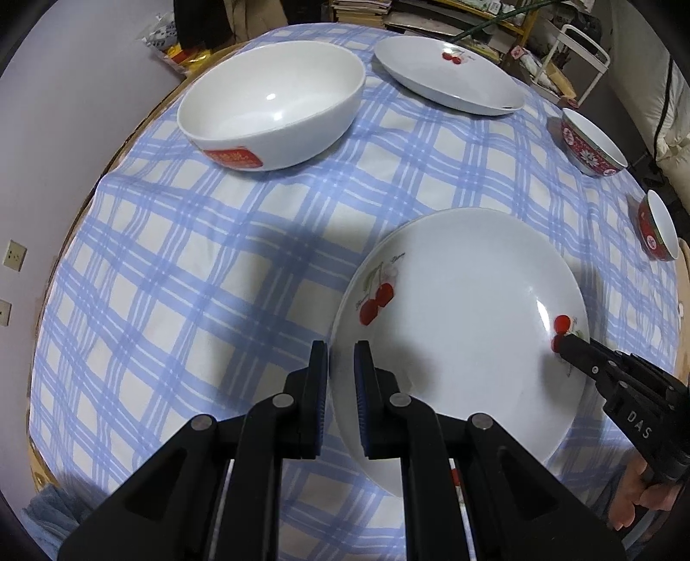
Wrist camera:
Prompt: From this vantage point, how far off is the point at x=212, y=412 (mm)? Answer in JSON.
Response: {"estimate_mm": 137}

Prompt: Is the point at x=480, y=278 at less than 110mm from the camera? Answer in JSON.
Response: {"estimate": false}

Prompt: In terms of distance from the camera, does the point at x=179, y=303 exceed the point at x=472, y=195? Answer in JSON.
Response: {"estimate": false}

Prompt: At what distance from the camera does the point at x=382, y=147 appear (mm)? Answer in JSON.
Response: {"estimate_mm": 188}

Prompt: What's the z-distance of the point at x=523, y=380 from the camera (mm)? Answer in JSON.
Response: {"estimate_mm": 146}

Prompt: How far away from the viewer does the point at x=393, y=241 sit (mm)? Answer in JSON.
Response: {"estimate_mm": 140}

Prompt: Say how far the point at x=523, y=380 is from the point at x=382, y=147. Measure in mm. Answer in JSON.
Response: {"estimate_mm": 203}

